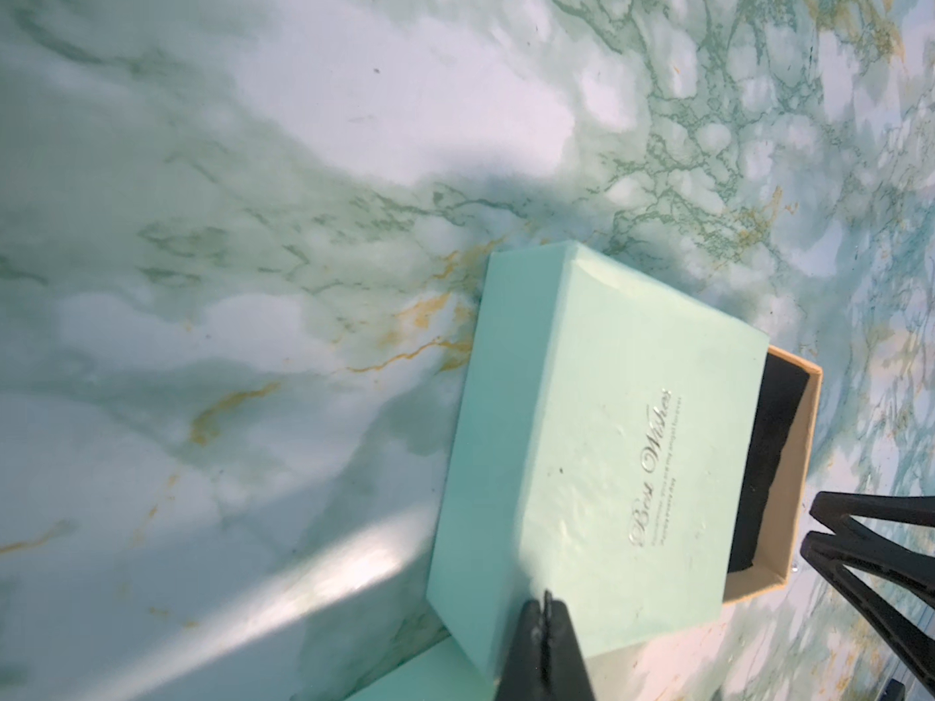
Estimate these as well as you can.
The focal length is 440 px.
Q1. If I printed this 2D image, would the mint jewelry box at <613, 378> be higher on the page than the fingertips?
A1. Yes.

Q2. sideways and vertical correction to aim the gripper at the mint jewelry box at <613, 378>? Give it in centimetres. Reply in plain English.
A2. Needs 2.1 centimeters to the right and 3.9 centimeters up to point at the mint jewelry box at <613, 378>.

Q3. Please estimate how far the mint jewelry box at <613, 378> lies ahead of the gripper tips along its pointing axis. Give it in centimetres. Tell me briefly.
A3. About 3.5 centimeters.

